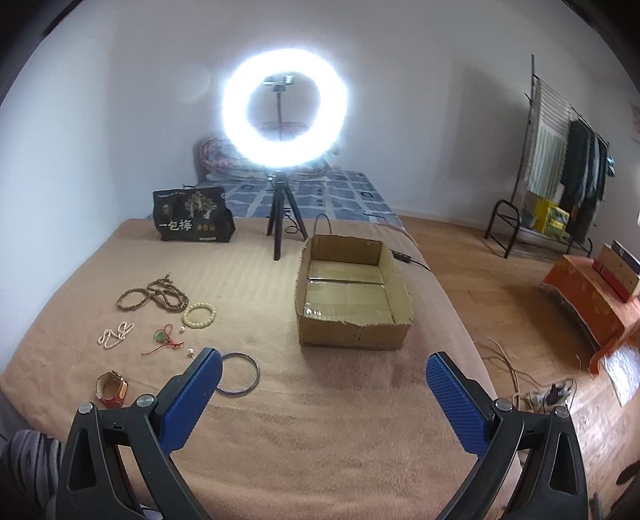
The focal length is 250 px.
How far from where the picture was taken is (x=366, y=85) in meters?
1.305

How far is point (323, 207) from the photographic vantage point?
2.978ft

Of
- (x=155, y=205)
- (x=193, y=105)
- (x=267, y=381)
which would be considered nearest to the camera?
(x=267, y=381)

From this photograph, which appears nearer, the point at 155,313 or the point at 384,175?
the point at 155,313

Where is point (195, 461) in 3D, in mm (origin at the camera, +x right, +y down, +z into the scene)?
(-146, 210, 195)

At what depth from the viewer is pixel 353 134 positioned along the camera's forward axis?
152.8 centimetres

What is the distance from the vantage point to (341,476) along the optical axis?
0.671 ft

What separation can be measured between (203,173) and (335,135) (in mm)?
1090

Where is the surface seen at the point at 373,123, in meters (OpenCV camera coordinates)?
(0.366, -1.102, 1.476)

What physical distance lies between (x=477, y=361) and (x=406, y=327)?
173 millimetres

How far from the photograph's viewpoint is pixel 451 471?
0.198 metres

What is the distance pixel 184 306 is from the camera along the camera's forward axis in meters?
0.397

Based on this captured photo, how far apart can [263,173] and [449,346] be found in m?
1.227

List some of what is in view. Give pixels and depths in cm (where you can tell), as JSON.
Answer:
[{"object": "clothes rack", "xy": [560, 159]}, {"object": "open cardboard box", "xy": [351, 292], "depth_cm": 47.0}, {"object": "dark bangle", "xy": [237, 374]}]

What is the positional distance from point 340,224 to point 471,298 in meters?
0.778

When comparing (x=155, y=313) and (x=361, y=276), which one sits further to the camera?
(x=361, y=276)

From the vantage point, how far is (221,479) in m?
0.185

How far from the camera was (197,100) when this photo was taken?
0.959m
